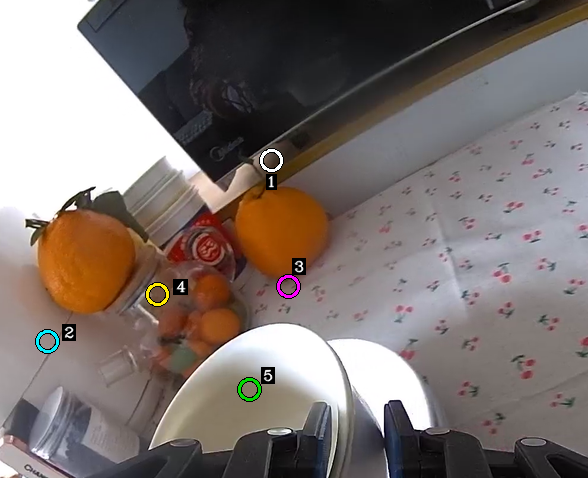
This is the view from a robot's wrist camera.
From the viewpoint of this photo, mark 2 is three hundred ninety-four millimetres away.
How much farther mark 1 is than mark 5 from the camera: three hundred fifty-seven millimetres.
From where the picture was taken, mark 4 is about four hundred eleven millimetres away.
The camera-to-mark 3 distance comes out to four hundred fifty-nine millimetres.
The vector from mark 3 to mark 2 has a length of two hundred sixty-two millimetres.
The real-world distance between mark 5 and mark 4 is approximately two hundred fifty-nine millimetres.
